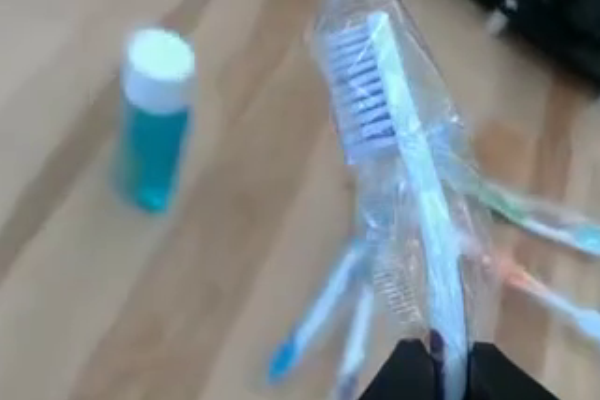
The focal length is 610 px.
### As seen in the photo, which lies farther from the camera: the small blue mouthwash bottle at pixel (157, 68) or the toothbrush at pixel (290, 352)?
I'd go with the toothbrush.

